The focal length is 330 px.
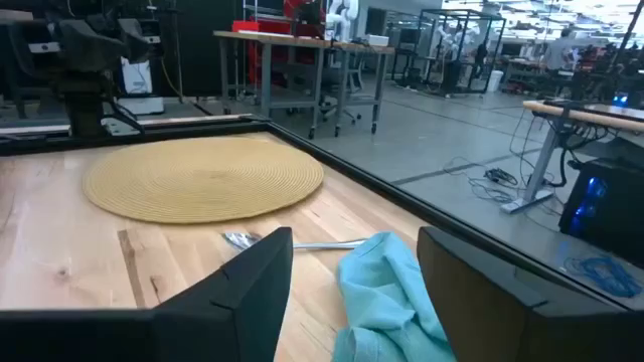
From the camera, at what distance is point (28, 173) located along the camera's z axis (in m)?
0.49

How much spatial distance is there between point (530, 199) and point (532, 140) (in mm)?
2059

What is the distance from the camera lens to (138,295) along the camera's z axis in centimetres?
28.5

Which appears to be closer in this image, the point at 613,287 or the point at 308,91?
the point at 613,287

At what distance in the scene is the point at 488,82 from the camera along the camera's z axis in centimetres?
569.5

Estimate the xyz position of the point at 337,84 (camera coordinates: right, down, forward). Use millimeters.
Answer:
(161, -1085, 3616)

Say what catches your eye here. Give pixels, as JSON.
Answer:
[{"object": "napkin", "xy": [387, 293]}]

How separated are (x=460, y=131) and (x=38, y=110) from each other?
4.46 meters

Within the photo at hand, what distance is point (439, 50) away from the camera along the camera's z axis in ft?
19.07

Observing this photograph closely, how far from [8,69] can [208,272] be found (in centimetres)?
325.8

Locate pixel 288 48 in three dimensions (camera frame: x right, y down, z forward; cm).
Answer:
(-36.7, -140.8, 341.4)

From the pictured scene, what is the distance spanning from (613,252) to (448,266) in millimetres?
2502

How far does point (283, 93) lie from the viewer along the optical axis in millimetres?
3586

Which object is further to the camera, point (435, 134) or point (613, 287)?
point (435, 134)

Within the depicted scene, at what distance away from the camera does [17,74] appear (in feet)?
8.28

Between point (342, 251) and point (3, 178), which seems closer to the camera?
point (342, 251)

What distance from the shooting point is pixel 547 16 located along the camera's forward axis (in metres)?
5.13

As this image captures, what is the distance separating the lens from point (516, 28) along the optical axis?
5.39 metres
